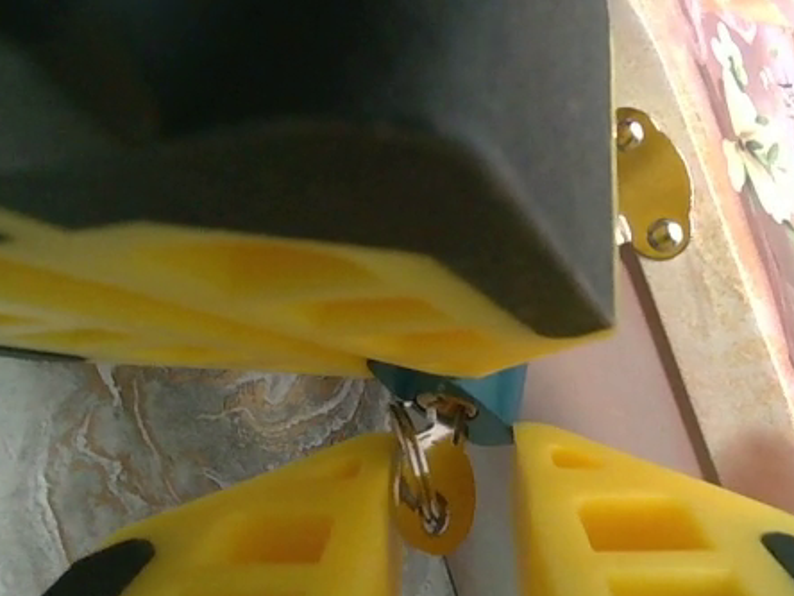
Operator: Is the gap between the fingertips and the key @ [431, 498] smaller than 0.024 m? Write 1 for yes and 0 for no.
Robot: 1
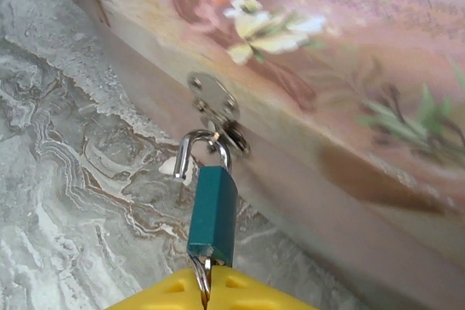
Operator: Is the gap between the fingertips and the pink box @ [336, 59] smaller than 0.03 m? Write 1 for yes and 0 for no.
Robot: 0
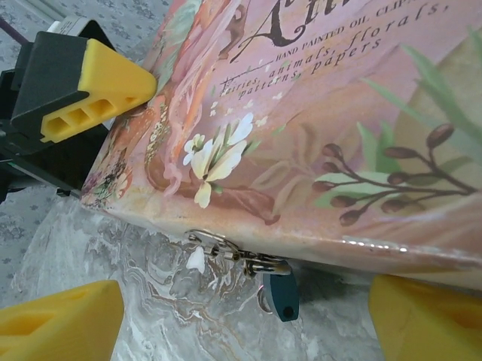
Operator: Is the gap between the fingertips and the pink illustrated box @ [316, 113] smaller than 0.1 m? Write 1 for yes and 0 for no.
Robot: 1
